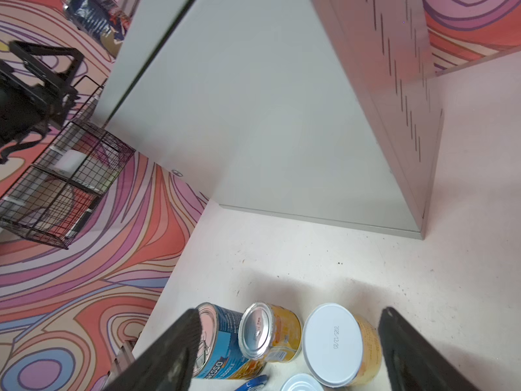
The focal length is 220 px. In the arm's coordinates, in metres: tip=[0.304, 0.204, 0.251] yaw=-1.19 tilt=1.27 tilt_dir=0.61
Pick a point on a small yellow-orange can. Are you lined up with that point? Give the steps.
Small yellow-orange can: pixel (270, 333)
Going straight down, the gripper lands at: (413, 370)
Error right in the picture ≈ -0.143 m
Error up in the picture ≈ 0.039 m
Picture right, in the arm's axes = (cos(yaw), sin(yaw)) = (cos(-1.19), sin(-1.19)) = (0.372, -0.928)
Picture up, in the arm's axes = (-sin(yaw), cos(yaw)) = (0.928, 0.372)
Move = error right * picture right + error up * picture up = -0.143 * (0.372, -0.928) + 0.039 * (0.928, 0.372) = (-0.017, 0.147) m
Goal = tip + move = (0.304, 0.204) + (-0.017, 0.147) = (0.287, 0.351) m
Distance to move = sqrt((-0.017)^2 + 0.147^2) = 0.148 m
Lined up (within 0.02 m)? 0.148 >= 0.02, so no
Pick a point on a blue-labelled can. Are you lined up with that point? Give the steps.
Blue-labelled can: pixel (222, 341)
Going straight down, the gripper lands at: (413, 370)
Error right in the picture ≈ -0.206 m
Error up in the picture ≈ 0.034 m
Picture right, in the arm's axes = (cos(yaw), sin(yaw)) = (cos(-1.19), sin(-1.19)) = (0.372, -0.928)
Picture up, in the arm's axes = (-sin(yaw), cos(yaw)) = (0.928, 0.372)
Move = error right * picture right + error up * picture up = -0.206 * (0.372, -0.928) + 0.034 * (0.928, 0.372) = (-0.045, 0.204) m
Goal = tip + move = (0.304, 0.204) + (-0.045, 0.204) = (0.259, 0.408) m
Distance to move = sqrt((-0.045)^2 + 0.204^2) = 0.209 m
Lined up (within 0.02 m)? 0.209 >= 0.02, so no
